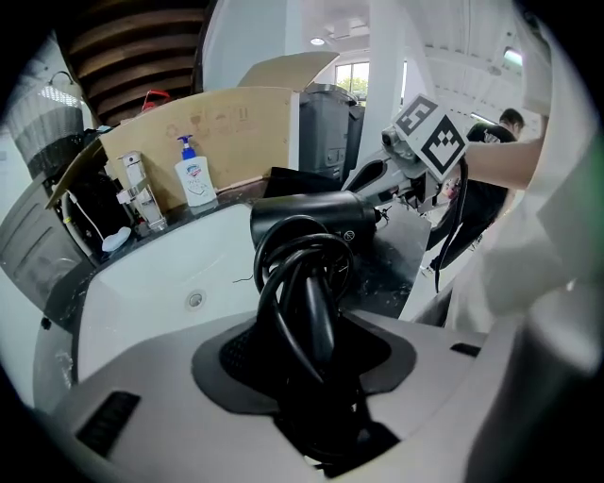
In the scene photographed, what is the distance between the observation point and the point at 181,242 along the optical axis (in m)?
0.271

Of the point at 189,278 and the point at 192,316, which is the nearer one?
the point at 192,316

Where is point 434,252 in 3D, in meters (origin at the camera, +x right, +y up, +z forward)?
(1.687, -0.149, 1.457)

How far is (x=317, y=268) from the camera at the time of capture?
108mm

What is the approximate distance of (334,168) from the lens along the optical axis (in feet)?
3.576

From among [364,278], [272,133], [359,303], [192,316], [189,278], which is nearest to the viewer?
[359,303]

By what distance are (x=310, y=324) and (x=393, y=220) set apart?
27.8 cm

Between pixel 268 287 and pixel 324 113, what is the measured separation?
42.94 inches

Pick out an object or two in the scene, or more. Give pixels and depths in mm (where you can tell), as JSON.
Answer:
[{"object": "hair dryer", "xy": [312, 222], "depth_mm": 115}, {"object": "cord", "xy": [273, 280]}]

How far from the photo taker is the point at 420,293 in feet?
3.657

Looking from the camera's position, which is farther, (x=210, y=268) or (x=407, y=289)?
(x=210, y=268)

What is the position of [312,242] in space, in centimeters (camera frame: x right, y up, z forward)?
(0.7, -0.2, 10.8)

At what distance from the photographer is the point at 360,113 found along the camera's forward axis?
1038mm

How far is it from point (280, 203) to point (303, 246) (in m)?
0.049

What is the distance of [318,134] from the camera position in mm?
811

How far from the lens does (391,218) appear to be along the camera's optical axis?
0.918ft

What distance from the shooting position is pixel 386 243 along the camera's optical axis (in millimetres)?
217

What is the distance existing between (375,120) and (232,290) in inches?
59.56
